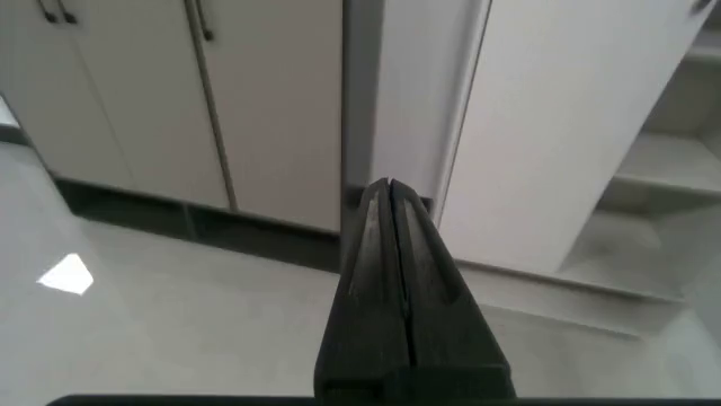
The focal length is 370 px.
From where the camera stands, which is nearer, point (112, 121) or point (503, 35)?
point (503, 35)

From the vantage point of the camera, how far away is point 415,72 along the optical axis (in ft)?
2.626

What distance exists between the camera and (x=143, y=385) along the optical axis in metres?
0.678

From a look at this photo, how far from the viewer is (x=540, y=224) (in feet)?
2.115

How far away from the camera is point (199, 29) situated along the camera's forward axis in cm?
57.0

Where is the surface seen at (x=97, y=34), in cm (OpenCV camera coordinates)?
(-44.6, -29.6, 61.7)

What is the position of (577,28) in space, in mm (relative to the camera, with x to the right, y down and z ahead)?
(267, -221, 446)

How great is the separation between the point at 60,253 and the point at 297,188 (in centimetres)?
65.8

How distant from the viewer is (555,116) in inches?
20.44

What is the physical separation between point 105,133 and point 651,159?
106.2cm

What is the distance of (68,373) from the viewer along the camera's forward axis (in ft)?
2.259

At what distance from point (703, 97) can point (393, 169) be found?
633mm

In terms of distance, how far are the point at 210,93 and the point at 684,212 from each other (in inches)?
36.56

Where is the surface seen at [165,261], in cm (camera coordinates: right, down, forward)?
(-47.3, 12.7, 88.9)

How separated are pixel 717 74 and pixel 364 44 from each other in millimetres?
637

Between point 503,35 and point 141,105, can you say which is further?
point 141,105

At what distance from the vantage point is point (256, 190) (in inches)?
29.67

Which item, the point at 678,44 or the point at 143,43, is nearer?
the point at 678,44

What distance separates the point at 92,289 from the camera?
32.52 inches

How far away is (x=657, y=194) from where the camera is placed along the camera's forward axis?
0.810m

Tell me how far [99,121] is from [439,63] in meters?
0.709
